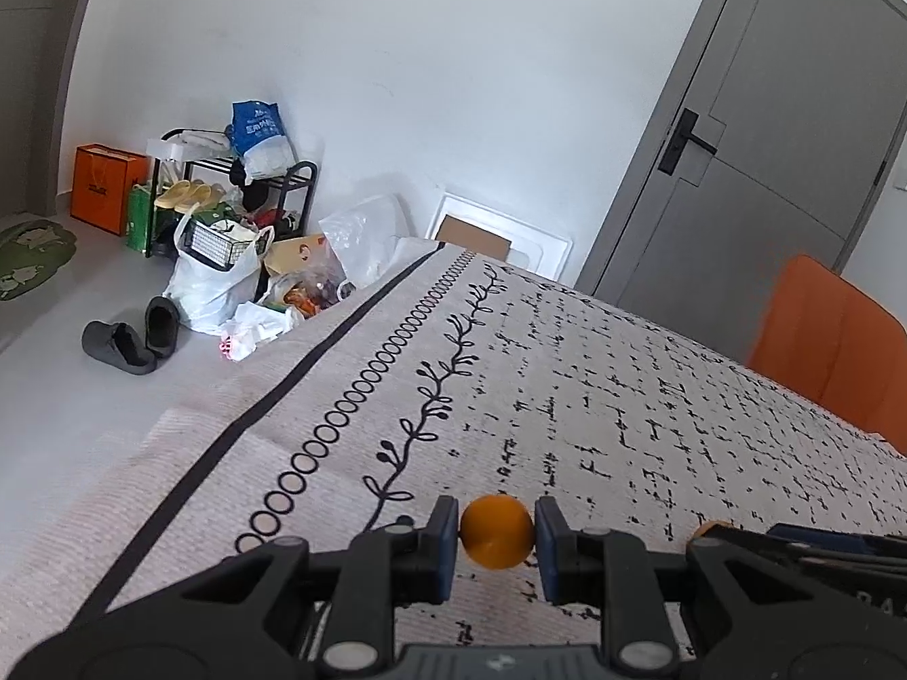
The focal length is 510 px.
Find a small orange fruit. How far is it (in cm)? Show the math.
Location: (494, 528)
Opposite edges: (497, 495), (497, 569)
Size in pixels = 569 - 495 = 74 px
Real size ≈ 2.1 cm
Depth = focal length × real size / size in pixels = 510 × 2.1 / 74 = 14.5 cm
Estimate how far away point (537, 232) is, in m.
1.639
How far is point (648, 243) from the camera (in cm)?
161.0
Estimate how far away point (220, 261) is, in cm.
132.6
